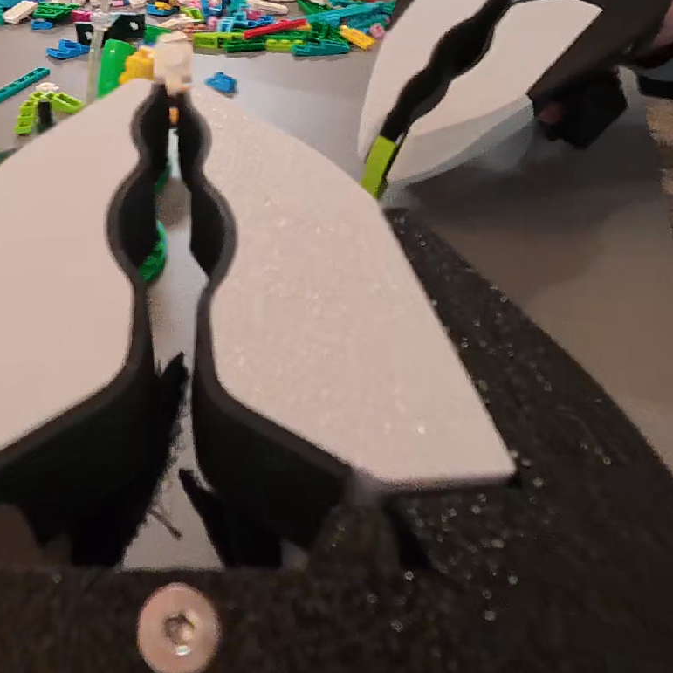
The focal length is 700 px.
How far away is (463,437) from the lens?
3.00 inches

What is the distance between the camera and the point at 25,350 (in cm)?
7.2

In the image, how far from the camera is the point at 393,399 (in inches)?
3.05

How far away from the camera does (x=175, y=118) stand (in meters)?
0.121

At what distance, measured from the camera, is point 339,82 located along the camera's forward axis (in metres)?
0.374

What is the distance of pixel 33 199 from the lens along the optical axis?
0.288 ft
